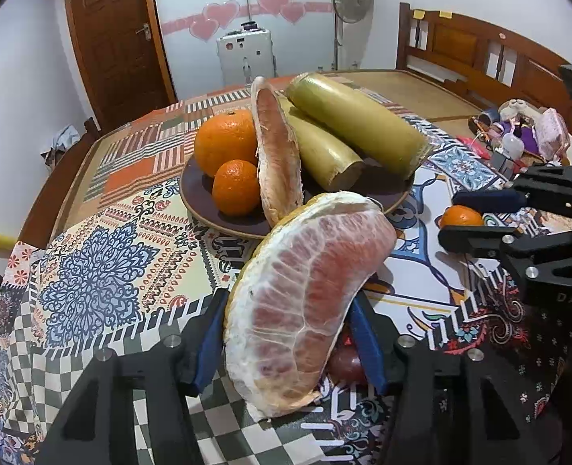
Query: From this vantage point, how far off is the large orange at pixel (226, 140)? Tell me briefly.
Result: Somewhere near 16.2 centimetres.
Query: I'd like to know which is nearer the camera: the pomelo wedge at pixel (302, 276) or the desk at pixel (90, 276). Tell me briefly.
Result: The pomelo wedge is the nearer one.
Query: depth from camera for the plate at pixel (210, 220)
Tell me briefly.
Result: Around 15.1 centimetres.
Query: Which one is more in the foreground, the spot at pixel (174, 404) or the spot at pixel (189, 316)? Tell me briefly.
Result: The spot at pixel (174, 404) is closer.
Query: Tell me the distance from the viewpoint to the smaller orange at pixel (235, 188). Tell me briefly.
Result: 14.5 centimetres, roughly.
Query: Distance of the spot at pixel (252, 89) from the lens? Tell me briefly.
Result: Estimated at 13.9 centimetres.
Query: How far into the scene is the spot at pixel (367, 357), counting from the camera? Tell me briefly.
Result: It's about 7.9 centimetres away.
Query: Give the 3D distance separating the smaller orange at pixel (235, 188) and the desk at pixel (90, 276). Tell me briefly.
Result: ~15.3 centimetres
